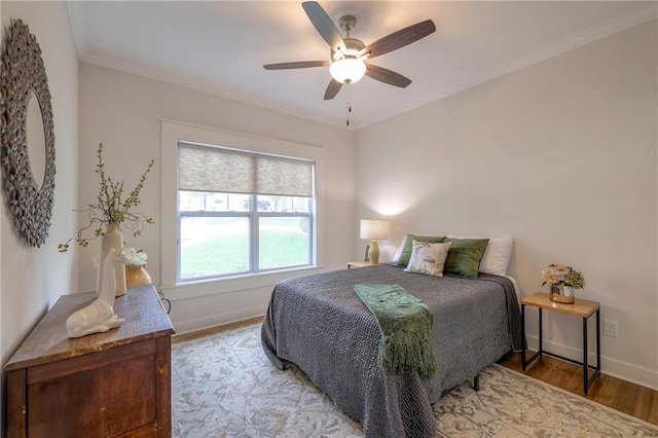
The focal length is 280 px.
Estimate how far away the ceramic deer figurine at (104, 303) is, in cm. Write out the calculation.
Opposite edges: (122, 250), (69, 338)
Physical span ≈ 38.5 cm
Span in the image = √((122 − 69)² + (338 − 250)²) = 103 px
Depth = focal length × physical span / span in the image = 280 × 38.5 / 103 = 104.7 cm
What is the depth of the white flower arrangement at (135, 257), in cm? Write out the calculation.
Opposite edges: (123, 253), (146, 254)
Physical span ≈ 13.9 cm
Span in the image = √((146 − 123)² + (254 − 253)²) = 23 px
Depth = focal length × physical span / span in the image = 280 × 13.9 / 23 = 169.2 cm
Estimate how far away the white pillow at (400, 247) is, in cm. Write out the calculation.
Opposite edges: (406, 234), (393, 263)
Physical span ≈ 38.5 cm
Span in the image = √((406 − 393)² + (263 − 234)²) = 32 px
Depth = focal length × physical span / span in the image = 280 × 38.5 / 32 = 336.9 cm
